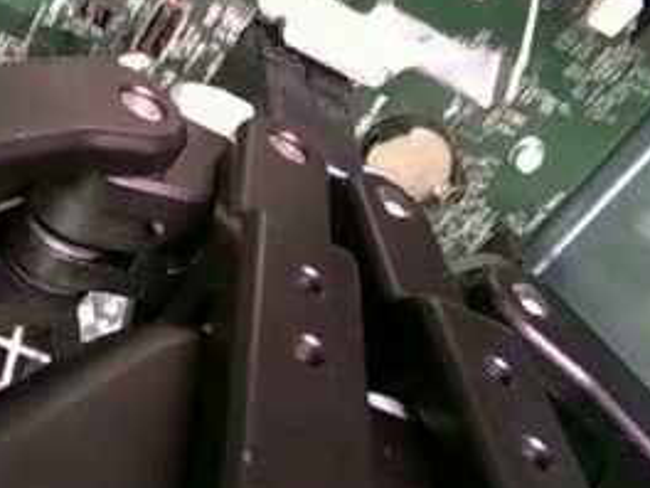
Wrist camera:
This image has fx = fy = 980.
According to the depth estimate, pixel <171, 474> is 7.5 centimeters from the camera.
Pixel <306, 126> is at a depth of 13.4 centimeters.
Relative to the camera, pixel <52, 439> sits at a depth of 7.1 centimeters.
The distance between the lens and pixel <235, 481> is 6.7 centimeters.
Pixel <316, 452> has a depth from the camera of 7.4 centimeters.
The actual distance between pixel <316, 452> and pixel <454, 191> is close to 15.7 centimeters.
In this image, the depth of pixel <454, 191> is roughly 22.5 centimeters.
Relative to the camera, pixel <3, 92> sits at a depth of 9.8 centimeters.
